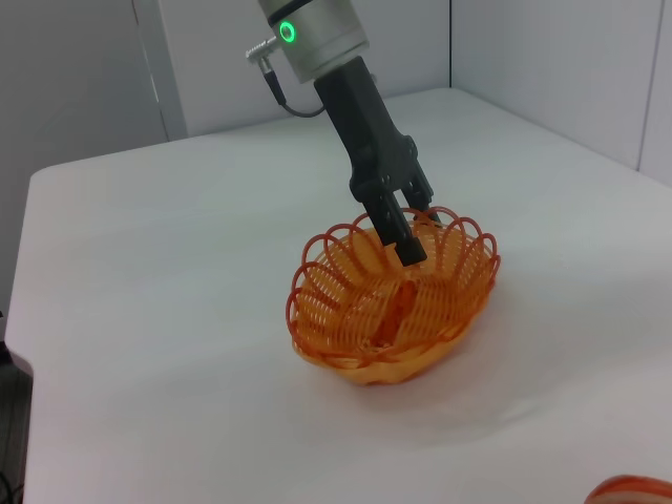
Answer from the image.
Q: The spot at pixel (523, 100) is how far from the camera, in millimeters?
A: I'd estimate 768 mm.
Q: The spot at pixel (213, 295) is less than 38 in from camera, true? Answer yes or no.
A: Yes
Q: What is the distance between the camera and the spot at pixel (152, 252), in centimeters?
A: Its depth is about 58.0 cm.
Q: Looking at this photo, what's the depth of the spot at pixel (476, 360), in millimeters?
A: Roughly 407 mm from the viewpoint.
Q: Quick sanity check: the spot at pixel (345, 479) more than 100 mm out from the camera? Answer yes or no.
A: Yes
